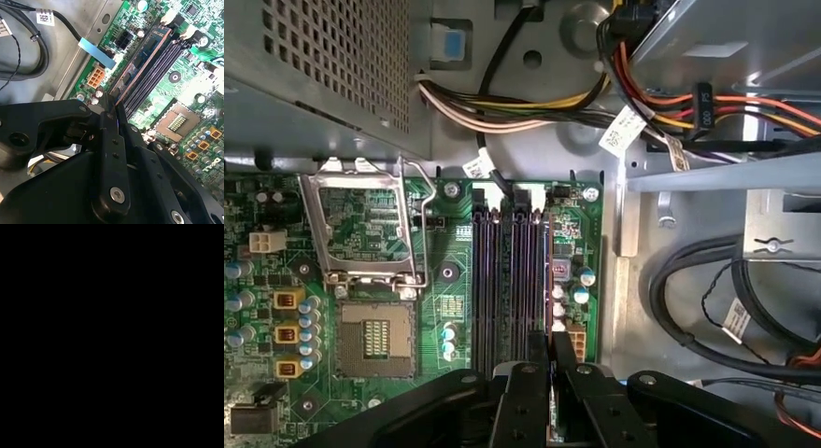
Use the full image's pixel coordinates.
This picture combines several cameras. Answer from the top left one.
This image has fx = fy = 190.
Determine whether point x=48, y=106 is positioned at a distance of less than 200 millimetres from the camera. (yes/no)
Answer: yes
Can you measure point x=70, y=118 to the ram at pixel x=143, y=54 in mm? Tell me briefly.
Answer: Taking depth into account, point x=70, y=118 and the ram at pixel x=143, y=54 are 93 millimetres apart.
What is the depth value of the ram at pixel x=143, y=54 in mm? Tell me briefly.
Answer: Seen from the camera, the ram at pixel x=143, y=54 lies at a depth of 157 millimetres.
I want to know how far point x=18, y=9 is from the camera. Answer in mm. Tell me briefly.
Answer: The camera sees point x=18, y=9 at a depth of 140 millimetres.
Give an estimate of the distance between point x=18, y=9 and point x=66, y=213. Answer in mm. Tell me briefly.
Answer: The straight-line distance between point x=18, y=9 and point x=66, y=213 is 152 millimetres.
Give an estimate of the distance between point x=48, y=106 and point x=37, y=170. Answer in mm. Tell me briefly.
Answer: Point x=48, y=106 and point x=37, y=170 are 184 millimetres apart.
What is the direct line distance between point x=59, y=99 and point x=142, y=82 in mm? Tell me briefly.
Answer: Measured point to point, point x=59, y=99 and point x=142, y=82 are 89 millimetres apart.
